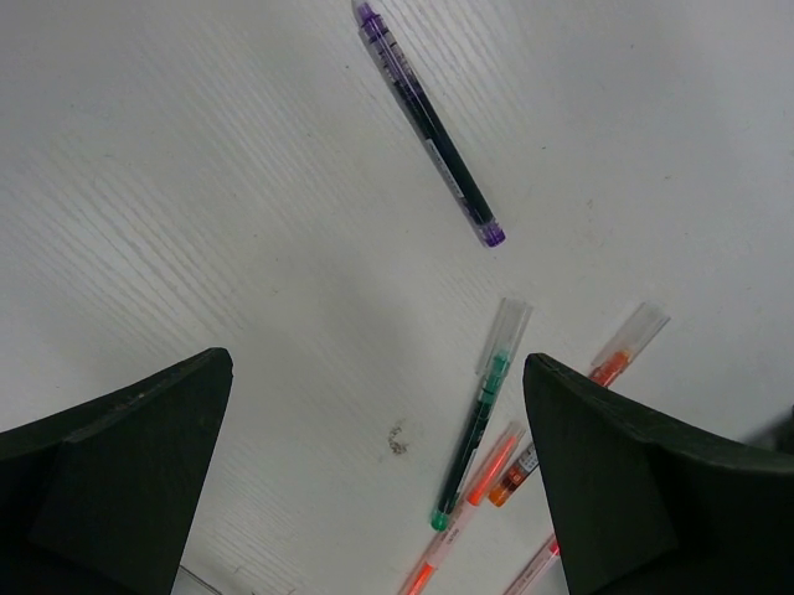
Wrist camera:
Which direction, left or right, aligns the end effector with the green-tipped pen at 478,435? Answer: Right, that's it.
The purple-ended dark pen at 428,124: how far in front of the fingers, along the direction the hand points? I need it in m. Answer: Around 0.109 m to go.
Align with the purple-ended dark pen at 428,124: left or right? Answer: Going by the photo, right.
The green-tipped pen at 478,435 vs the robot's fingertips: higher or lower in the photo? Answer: In the photo, the green-tipped pen at 478,435 appears lower than the robot's fingertips.
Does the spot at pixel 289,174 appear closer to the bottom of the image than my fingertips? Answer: No.
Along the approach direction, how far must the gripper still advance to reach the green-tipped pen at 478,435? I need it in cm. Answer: Something like 2.9 cm.
